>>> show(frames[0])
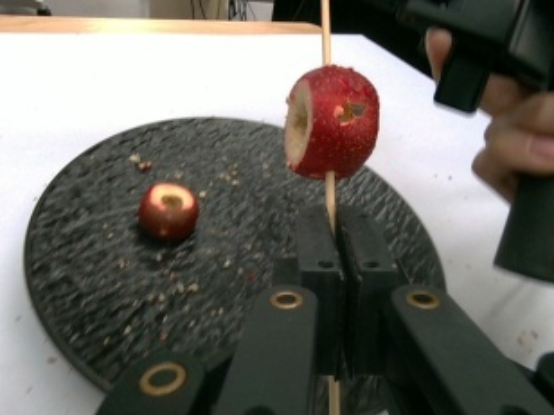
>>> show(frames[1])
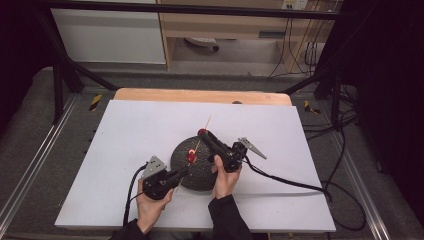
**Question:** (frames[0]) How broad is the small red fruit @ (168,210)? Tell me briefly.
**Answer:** The small red fruit @ (168,210) is approximately 2.8 centimeters in width.

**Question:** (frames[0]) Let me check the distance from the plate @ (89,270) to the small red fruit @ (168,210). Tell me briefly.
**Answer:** Going straight from the plate @ (89,270) to the small red fruit @ (168,210) covers 4.4 centimeters.

